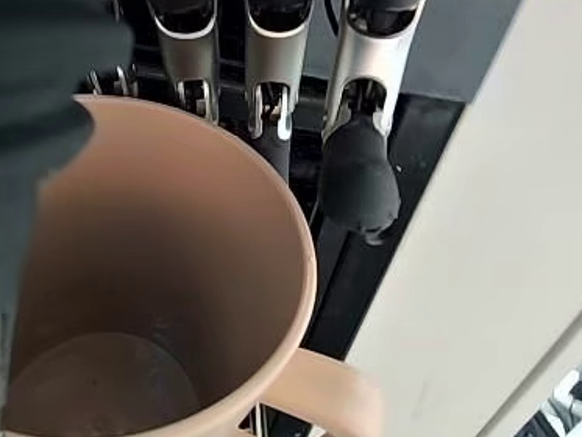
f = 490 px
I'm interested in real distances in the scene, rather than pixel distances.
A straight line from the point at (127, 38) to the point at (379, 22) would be 6.1 cm long.
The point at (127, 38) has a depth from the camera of 6.2 cm.
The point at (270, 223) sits 11.9 cm from the camera.
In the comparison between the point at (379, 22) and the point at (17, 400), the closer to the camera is the point at (379, 22).
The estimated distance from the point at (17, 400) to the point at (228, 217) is 8.5 cm.
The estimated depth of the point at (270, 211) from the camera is 11.8 cm.
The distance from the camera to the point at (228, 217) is 12.9 cm.
